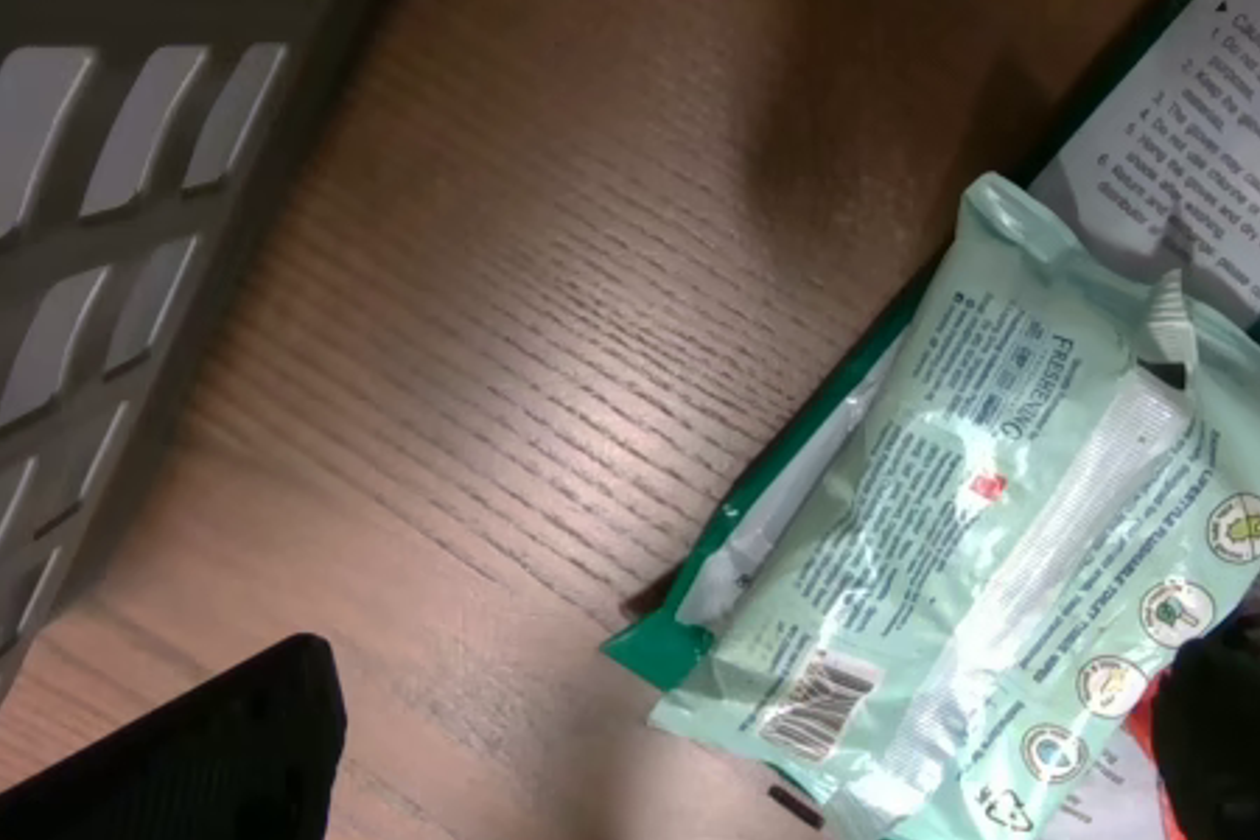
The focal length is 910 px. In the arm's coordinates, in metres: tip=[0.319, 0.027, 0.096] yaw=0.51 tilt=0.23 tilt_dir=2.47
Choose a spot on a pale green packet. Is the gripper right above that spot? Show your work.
Pale green packet: at (1029, 536)
Spot straight below the gripper: (780, 402)
Gap right in the image ≈ 0.047 m
Gap up in the image ≈ -0.014 m
Image right, in the arm's axes = (cos(yaw), sin(yaw)) = (cos(0.51), sin(0.51)) = (0.873, 0.488)
Image up, in the arm's axes = (-sin(yaw), cos(yaw)) = (-0.488, 0.873)
Move = gap right * image right + gap up * image up = 0.047 * (0.873, 0.488) + (-0.014) * (-0.488, 0.873) = (0.048, 0.011) m
New position = tip + move = (0.319, 0.027) + (0.048, 0.011) = (0.367, 0.038) m
Length of the move = sqrt(0.048^2 + 0.011^2) = 0.049 m
Lined up (within 0.02 m)? 0.049 >= 0.02, so no
